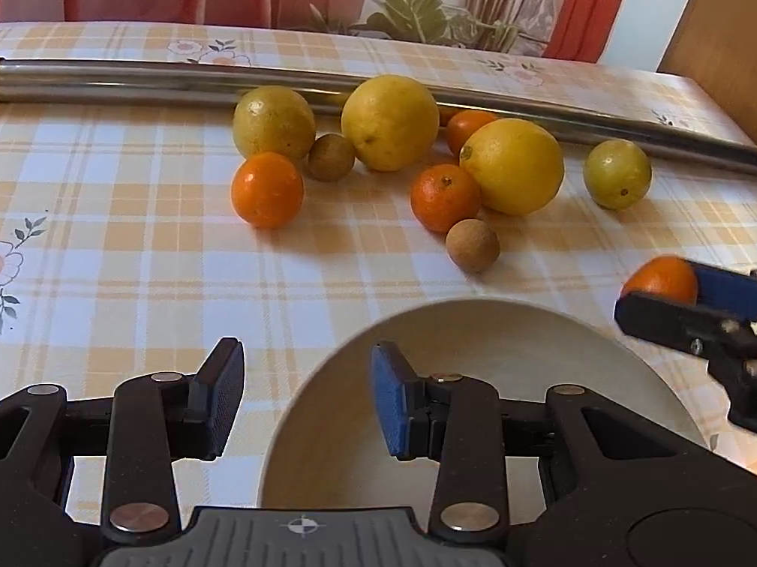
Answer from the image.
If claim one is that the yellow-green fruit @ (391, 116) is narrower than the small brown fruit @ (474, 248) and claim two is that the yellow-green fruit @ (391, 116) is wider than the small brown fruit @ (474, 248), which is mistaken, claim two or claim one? Claim one
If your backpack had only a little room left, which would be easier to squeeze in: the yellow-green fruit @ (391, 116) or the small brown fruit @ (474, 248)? The small brown fruit
